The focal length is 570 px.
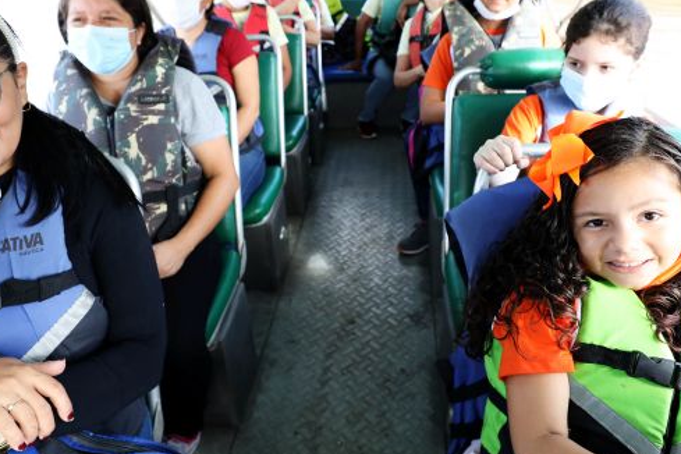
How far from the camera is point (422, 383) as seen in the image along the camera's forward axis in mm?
2398

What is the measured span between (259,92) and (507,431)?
238 cm

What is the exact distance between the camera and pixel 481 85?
9.09ft

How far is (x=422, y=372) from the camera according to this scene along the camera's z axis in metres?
2.46

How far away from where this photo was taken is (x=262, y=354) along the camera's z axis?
2.57m

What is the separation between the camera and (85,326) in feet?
3.81

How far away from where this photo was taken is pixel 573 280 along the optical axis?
113 centimetres

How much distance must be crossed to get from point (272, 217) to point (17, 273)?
71.0 inches

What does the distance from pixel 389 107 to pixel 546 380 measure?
4504mm

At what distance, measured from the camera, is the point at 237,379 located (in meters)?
2.13

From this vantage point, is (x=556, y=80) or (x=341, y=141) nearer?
(x=556, y=80)

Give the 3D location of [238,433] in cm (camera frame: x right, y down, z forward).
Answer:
(-39, 78, 215)

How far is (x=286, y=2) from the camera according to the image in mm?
4951

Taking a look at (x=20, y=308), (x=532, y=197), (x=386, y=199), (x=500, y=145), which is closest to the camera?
(x=20, y=308)

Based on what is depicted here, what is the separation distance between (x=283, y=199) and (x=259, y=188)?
0.22 m

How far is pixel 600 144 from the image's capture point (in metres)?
1.14

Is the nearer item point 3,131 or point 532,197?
point 3,131

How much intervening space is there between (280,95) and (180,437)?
190 cm

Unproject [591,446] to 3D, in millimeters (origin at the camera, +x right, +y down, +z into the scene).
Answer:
(507, 446, 1187)

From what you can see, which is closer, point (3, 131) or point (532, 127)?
point (3, 131)

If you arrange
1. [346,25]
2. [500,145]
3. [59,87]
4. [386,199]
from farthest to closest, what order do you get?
1. [346,25]
2. [386,199]
3. [59,87]
4. [500,145]

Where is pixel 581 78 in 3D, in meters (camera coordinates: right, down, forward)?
(0.75, -0.46, 1.83)

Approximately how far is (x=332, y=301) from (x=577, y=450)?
6.49 feet
